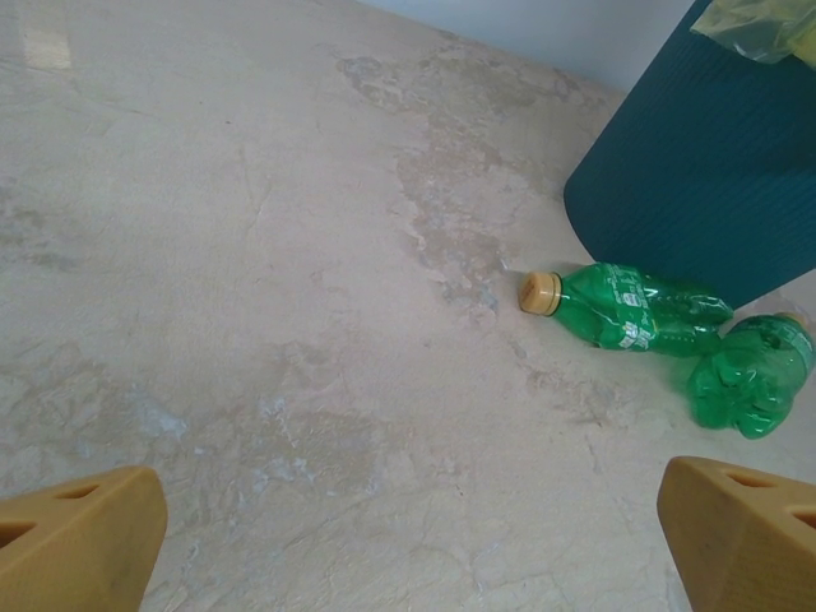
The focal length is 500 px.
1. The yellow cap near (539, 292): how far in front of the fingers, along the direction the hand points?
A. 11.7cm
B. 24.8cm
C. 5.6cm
B
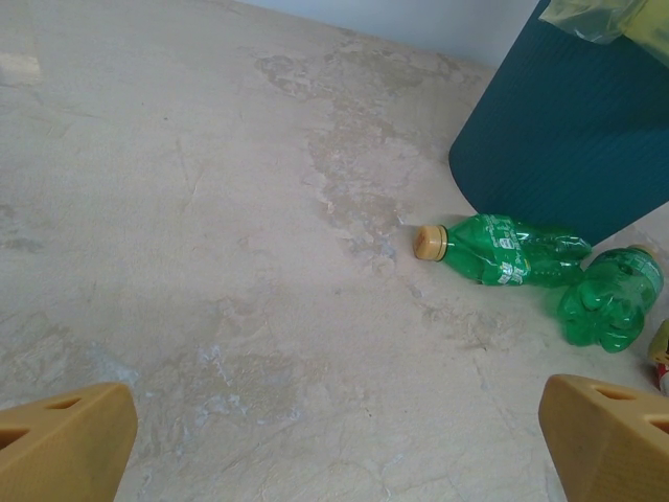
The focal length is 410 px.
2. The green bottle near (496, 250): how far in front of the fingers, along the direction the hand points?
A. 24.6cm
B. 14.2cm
A
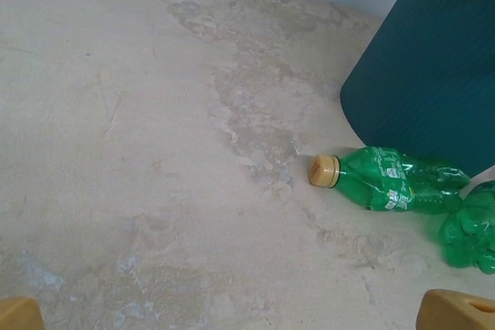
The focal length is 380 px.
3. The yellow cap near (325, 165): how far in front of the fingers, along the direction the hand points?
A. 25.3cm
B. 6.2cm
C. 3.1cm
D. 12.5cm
A
